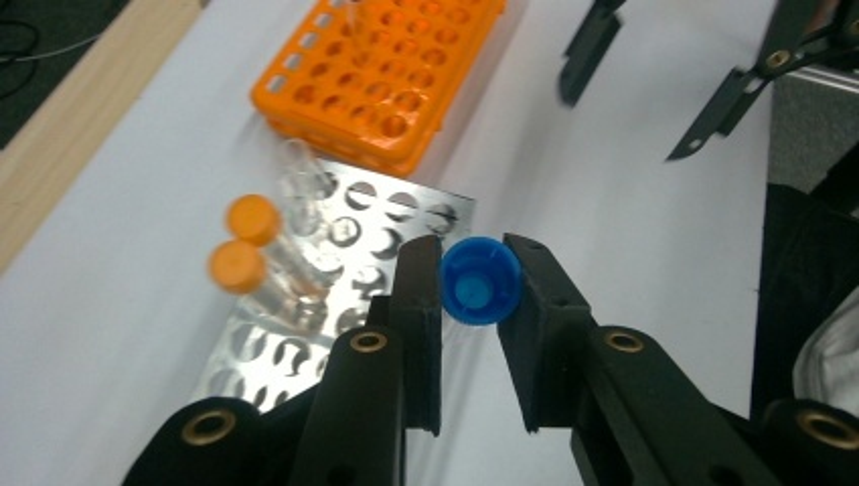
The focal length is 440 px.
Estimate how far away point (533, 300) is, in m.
0.081
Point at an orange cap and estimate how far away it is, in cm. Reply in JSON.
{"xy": [238, 262], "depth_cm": 17.5}
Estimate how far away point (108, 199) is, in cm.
33.0
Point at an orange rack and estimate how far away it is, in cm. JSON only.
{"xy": [355, 86], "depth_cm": 31.6}
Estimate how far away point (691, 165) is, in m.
0.340
